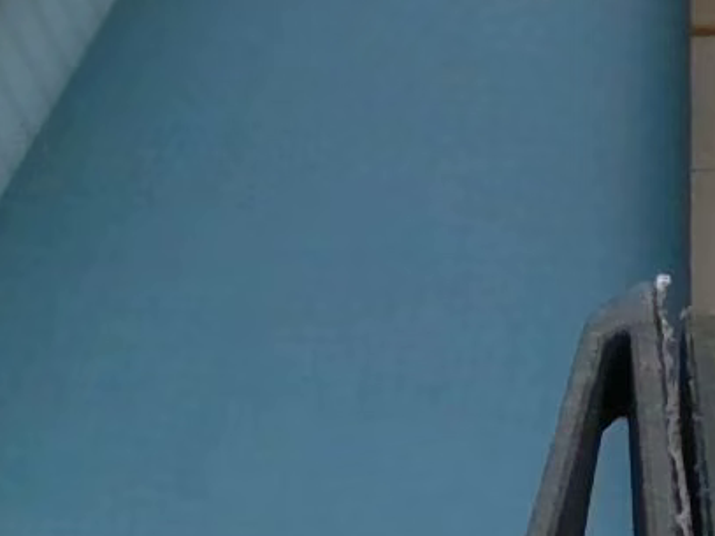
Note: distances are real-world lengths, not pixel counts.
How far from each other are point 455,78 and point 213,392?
32.1 cm

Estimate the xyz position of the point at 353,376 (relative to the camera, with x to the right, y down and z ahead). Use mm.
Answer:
(-1, 64, 672)

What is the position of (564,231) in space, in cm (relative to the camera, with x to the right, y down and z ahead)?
(13.3, -2.4, 73.6)

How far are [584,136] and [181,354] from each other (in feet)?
1.011

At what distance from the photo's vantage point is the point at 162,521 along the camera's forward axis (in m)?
0.627

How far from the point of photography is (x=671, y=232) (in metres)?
0.738

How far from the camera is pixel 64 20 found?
0.960m

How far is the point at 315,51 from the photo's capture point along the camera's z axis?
0.923 m

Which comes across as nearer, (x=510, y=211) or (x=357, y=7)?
(x=510, y=211)

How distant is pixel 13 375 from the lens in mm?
729

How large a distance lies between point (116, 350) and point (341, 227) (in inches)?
6.30

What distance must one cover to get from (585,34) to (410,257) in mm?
264

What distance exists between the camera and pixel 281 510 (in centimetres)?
61.6

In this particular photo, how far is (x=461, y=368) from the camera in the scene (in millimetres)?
664

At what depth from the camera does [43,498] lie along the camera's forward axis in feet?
2.150

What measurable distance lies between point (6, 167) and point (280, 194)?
209 mm

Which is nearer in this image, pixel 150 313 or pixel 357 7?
pixel 150 313

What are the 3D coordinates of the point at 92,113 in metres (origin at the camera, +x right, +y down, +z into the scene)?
(-0.192, -0.112, 0.912)

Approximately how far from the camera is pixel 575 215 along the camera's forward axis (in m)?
0.744

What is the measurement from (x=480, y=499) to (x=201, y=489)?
15.3cm
